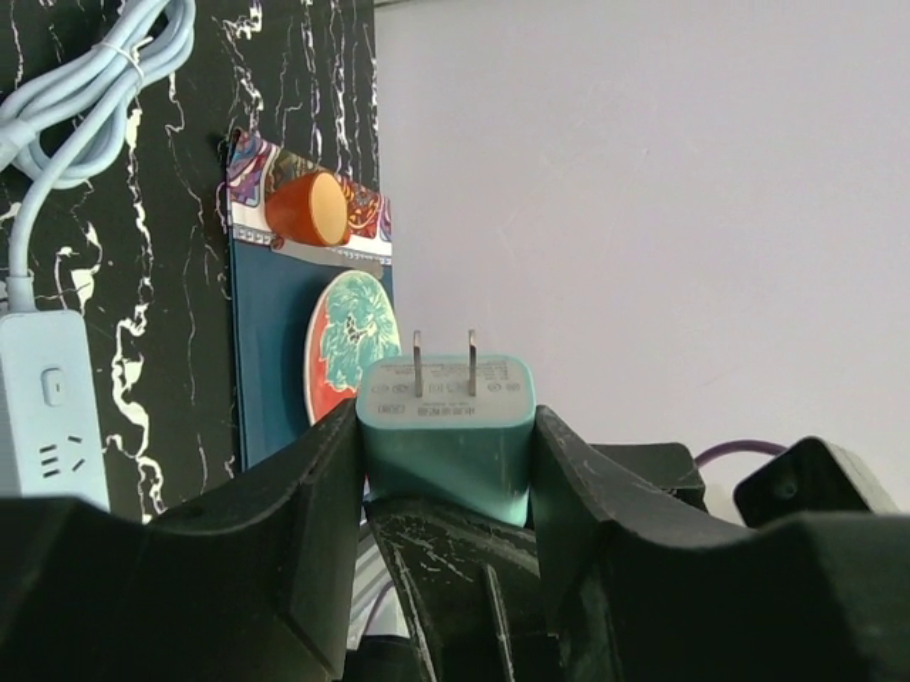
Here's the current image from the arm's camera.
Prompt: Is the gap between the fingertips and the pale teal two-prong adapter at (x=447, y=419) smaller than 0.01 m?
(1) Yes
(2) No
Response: 2

